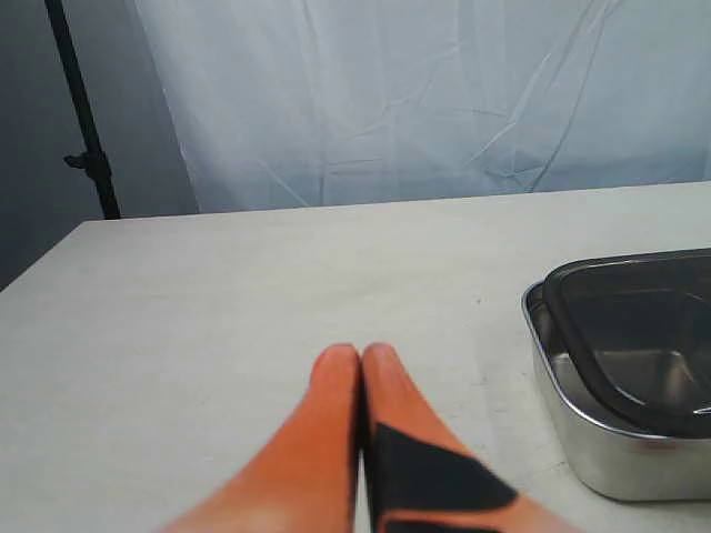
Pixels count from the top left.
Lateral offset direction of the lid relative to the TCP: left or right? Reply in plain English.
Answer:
Right for the lid.
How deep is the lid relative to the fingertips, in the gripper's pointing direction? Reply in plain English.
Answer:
25.6cm from the fingertips.
